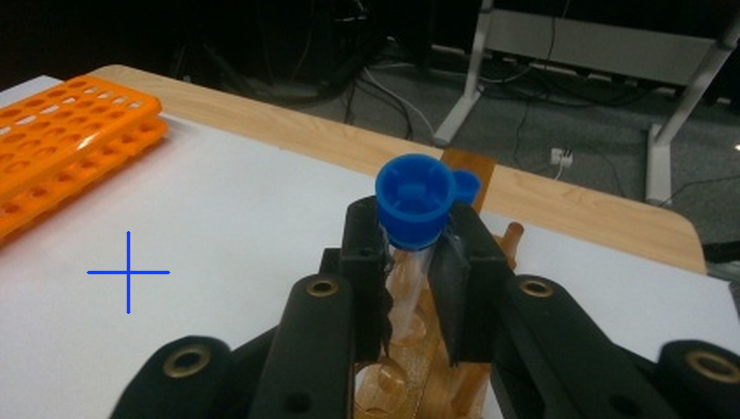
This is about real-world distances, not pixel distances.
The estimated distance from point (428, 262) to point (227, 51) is 1637 millimeters.
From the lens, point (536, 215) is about 361 millimeters away.
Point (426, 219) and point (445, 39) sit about 2149 millimeters from each other.
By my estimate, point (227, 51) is 1489 millimeters from the camera.
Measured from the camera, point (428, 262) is 92 millimeters away.
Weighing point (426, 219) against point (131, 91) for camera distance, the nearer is point (426, 219).
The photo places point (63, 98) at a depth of 385 millimeters.
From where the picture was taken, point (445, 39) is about 1989 millimeters away.
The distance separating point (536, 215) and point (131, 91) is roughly 427 millimeters.
